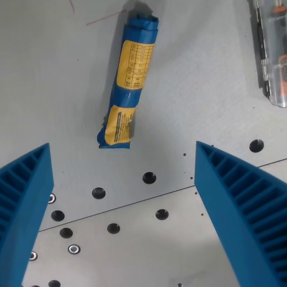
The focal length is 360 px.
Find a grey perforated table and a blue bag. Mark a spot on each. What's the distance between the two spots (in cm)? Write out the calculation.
Grey perforated table: at (17, 78), depth ≈ 41.3 cm
Blue bag: at (130, 81), depth ≈ 38.3 cm
Offset across the image ≈ 12.9 cm
Depth offset = 41.3 - 38.3 = 3.0 cm
Straight-line distance = √(offset across the image² + depth offset²) = √(12.9² + 3.0²) = 13.2 cm
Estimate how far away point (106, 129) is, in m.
0.42
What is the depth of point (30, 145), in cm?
45.0
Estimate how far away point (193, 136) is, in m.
0.45
